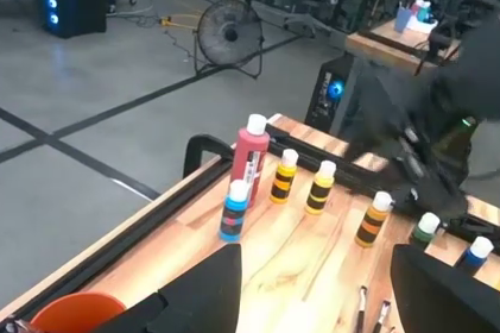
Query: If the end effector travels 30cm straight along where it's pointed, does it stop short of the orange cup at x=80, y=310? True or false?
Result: false
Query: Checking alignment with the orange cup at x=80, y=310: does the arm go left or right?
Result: left
